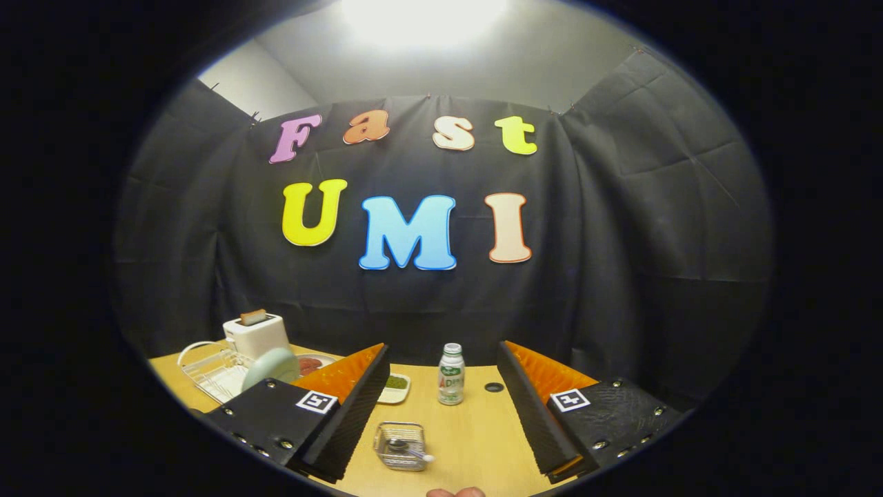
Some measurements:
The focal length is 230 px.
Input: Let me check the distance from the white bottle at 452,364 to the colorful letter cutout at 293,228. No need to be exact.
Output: 816 mm.
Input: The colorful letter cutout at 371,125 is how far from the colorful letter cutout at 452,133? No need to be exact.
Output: 372 mm.
